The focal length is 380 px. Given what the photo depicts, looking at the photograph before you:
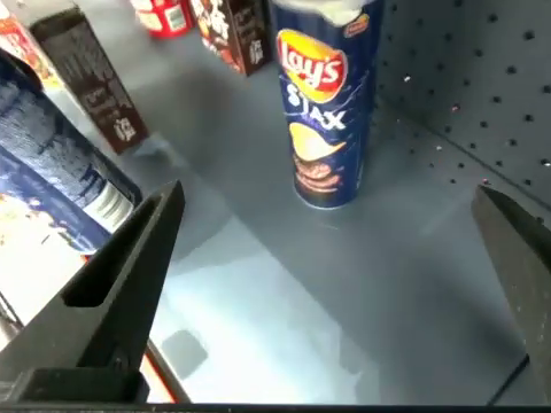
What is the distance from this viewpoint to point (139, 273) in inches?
3.61

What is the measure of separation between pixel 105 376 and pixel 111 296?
1.9cm

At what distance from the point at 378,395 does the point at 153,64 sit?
1.536 ft

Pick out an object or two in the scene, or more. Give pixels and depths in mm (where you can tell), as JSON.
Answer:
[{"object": "held can", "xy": [17, 149]}, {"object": "standing can", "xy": [326, 109], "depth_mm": 244}]

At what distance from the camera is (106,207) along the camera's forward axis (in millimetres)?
298

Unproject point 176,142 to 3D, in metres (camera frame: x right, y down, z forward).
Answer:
(-0.111, -0.072, 0.433)

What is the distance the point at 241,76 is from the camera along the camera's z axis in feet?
1.581

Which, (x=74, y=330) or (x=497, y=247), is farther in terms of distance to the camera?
(x=497, y=247)

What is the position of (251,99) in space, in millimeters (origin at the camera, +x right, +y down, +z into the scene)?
(-28, -131, 459)

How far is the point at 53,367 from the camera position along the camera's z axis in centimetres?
6.7

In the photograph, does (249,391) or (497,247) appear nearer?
(497,247)

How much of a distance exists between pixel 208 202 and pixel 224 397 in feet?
0.590

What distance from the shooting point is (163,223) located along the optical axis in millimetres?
108

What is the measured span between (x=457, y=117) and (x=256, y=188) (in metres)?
0.200

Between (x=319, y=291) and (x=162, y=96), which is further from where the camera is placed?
(x=162, y=96)

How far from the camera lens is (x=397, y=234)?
34.1cm

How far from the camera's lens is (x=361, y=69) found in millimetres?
222

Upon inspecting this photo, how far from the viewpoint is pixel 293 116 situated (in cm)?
26.7
